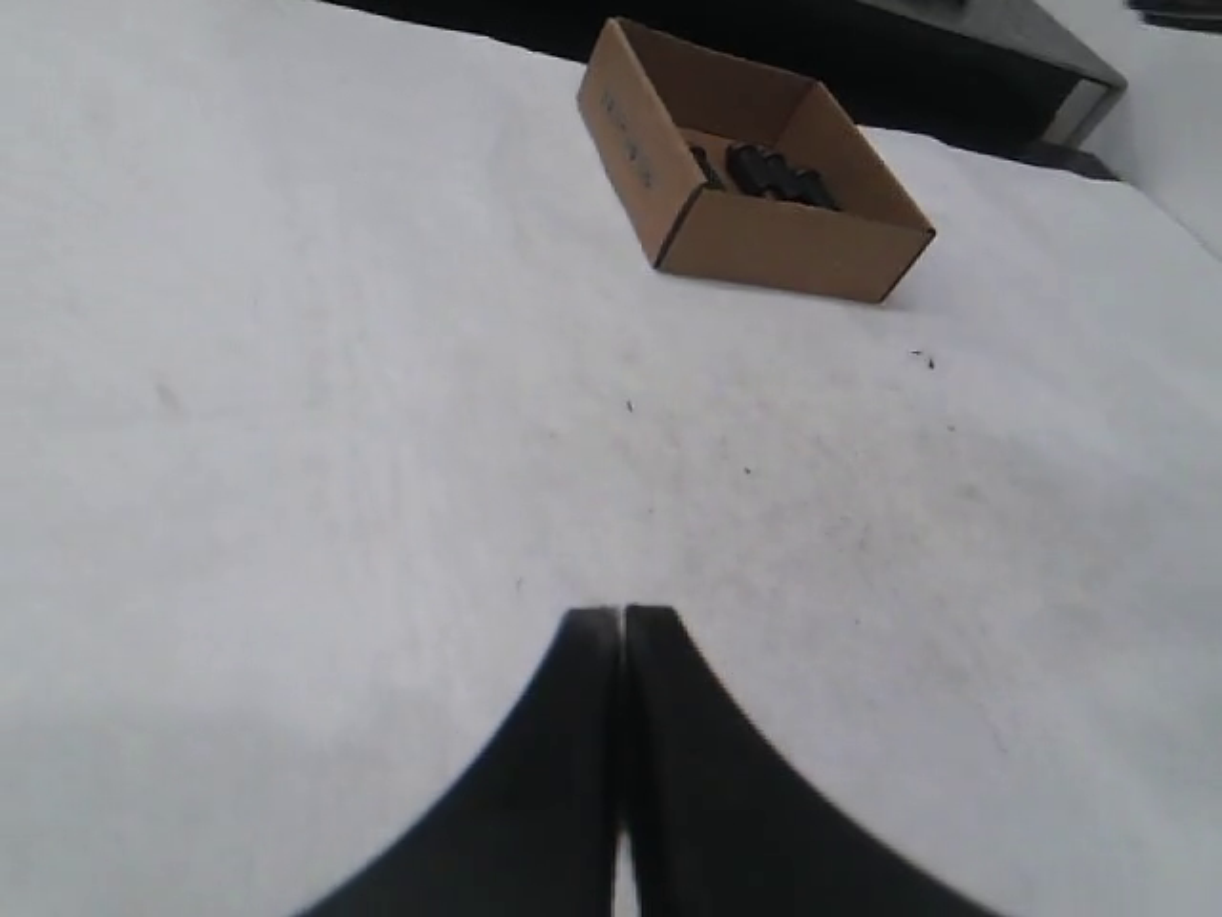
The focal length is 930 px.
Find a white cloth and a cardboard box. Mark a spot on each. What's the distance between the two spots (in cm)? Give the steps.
White cloth: at (337, 316), depth ≈ 35.0 cm
Cardboard box: at (722, 243), depth ≈ 45.4 cm
Gap across the image ≈ 16.5 cm
Depth gap = 45.4 − 35.0 = 10.4 cm
Distance = √(gap across the image² + depth gap²) = √(16.5² + 10.4²) = 19.5 cm
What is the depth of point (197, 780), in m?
0.224
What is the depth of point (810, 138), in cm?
58.6
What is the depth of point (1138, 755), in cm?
36.0
